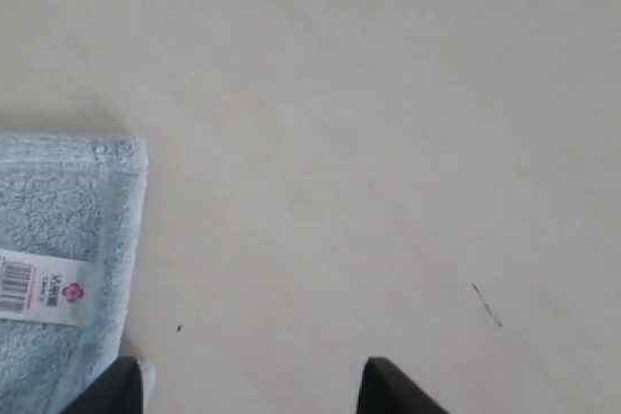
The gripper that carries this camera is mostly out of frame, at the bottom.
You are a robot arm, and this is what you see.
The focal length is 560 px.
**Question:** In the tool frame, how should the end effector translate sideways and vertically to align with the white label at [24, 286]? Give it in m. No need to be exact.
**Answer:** left by 0.11 m; down by 0.04 m

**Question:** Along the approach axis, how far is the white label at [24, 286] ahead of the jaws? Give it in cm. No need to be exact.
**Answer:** 14 cm

